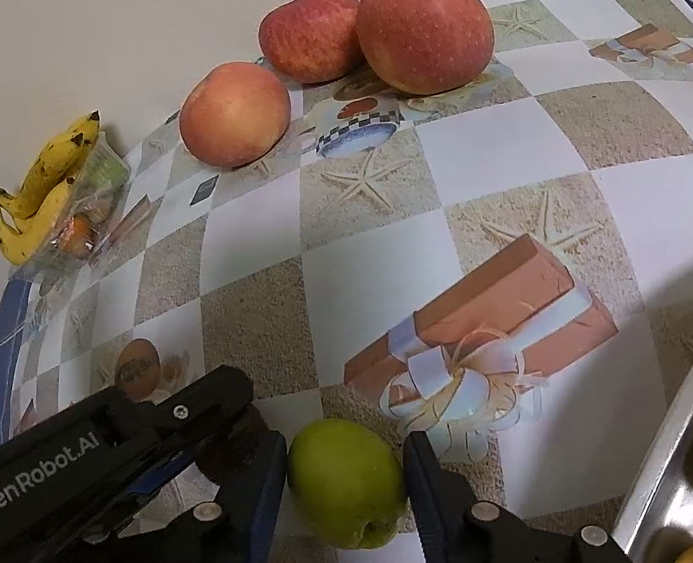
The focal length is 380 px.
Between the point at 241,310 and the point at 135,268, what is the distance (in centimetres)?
12.7

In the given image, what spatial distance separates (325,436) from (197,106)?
20.0cm

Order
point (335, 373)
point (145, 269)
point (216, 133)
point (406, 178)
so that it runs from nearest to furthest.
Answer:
point (335, 373) < point (406, 178) < point (216, 133) < point (145, 269)

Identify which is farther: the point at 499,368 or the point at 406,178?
the point at 406,178

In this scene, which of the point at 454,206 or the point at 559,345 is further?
the point at 454,206

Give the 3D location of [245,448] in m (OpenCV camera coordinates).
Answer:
(-0.039, 0.063, 0.130)

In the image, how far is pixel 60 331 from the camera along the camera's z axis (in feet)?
0.95

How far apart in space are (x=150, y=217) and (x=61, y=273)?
7.42 inches

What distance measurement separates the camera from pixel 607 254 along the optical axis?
0.12 m

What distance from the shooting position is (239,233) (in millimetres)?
204

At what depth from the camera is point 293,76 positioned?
0.24m

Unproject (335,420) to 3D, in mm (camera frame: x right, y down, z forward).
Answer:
(-3, 43, 112)

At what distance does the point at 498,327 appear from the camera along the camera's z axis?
127mm

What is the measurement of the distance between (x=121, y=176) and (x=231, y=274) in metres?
0.25

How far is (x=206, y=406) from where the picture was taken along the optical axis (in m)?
0.12

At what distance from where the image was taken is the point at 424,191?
0.16 m

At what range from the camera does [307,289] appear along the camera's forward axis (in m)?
0.17

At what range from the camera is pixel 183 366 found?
0.19 metres

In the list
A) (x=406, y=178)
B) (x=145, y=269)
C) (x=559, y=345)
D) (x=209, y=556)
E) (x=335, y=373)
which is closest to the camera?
(x=209, y=556)

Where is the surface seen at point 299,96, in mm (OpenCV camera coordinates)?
(-34, -141, 257)

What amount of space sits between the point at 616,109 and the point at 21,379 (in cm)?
58.3

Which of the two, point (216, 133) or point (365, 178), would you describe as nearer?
point (365, 178)

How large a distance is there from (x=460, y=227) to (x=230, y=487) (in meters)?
0.12
